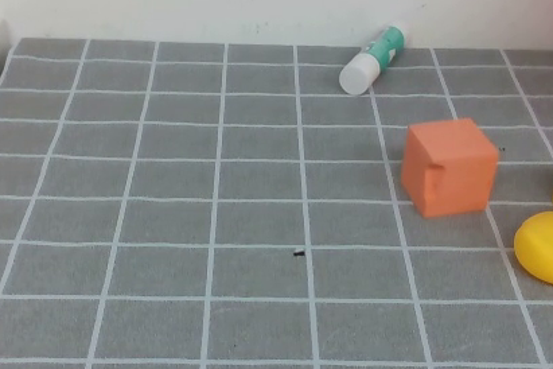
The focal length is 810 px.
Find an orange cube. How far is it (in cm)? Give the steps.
Pixel: (451, 159)
Edge pixels: (402, 172), (497, 162)
Apparent span = √((497 - 402)² + (172 - 162)²) = 96 px
Real span ≈ 5.2 cm
Distance from the camera = focal length × real span / apparent span = 810 × 5.2 / 96 = 43.9 cm
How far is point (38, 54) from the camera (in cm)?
56.7
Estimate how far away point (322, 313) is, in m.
0.374
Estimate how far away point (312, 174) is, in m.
0.462
